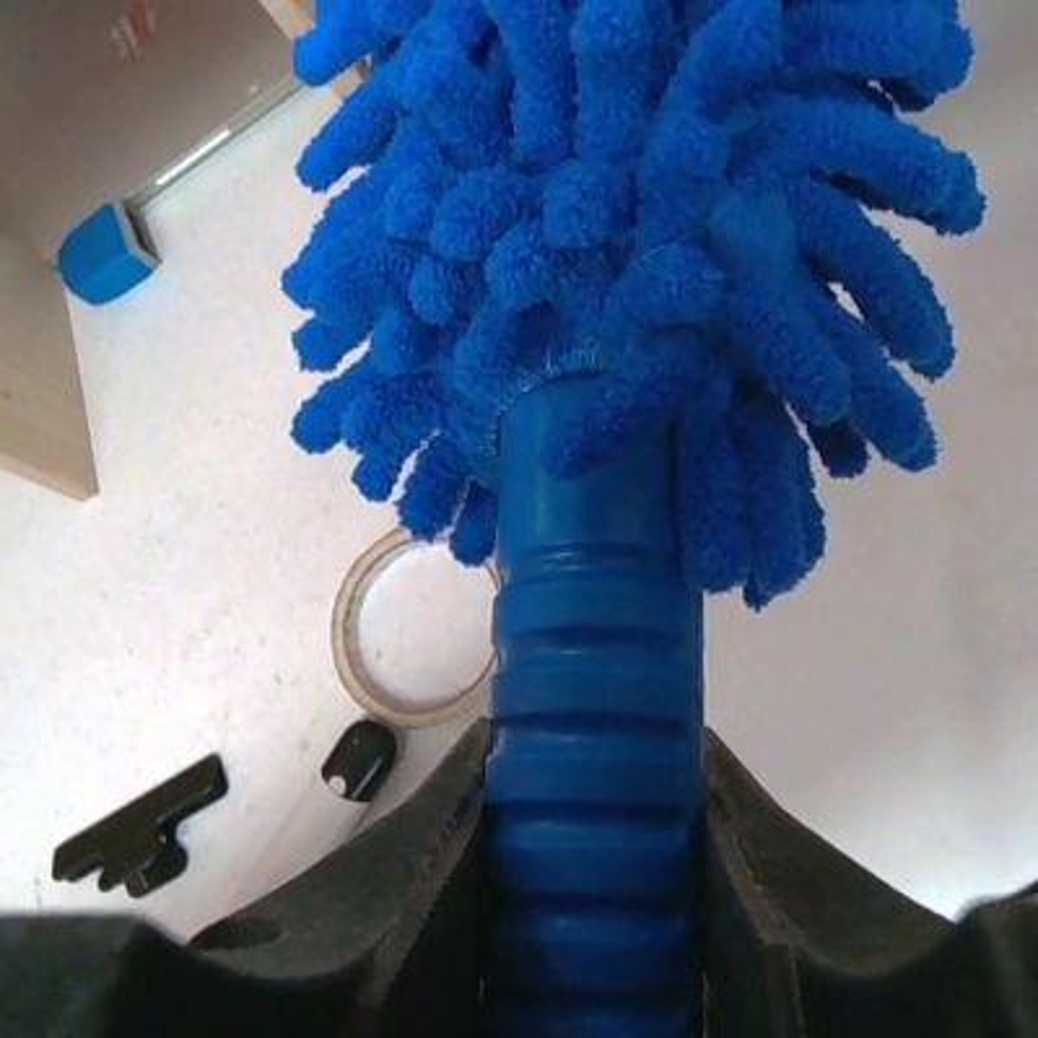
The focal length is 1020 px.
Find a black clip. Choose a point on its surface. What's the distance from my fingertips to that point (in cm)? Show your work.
Where the fingertips would meet: pixel (590, 744), depth ≈ 14.9 cm
Black clip: pixel (131, 844), depth ≈ 47.4 cm
Forward = object depth - fingertip depth = 47.4 - 14.9 = 32.5 cm
Right of the fingertips ≈ -21.9 cm
Down from the fingertips ≈ 8.6 cm
Distance = √(forward² + right² + down²) = √(32.5² + (-21.9)² + 8.6²) = 40.1 cm
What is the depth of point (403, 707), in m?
0.455
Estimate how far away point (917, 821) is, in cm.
37.8
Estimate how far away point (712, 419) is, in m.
0.111
